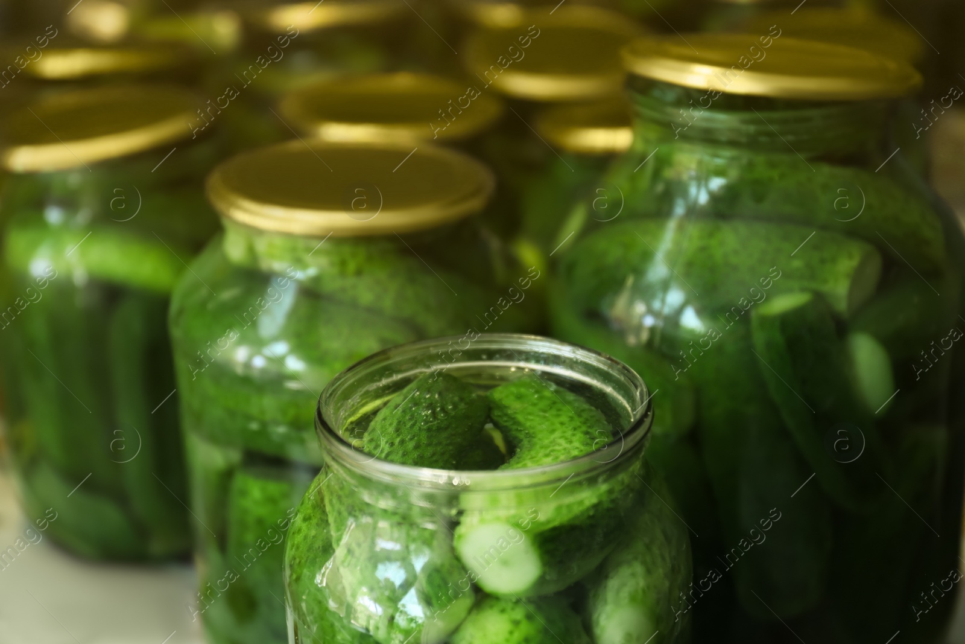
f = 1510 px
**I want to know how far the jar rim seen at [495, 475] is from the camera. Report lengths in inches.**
14.3 inches.

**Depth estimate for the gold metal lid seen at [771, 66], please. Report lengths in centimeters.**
45.0 centimeters.

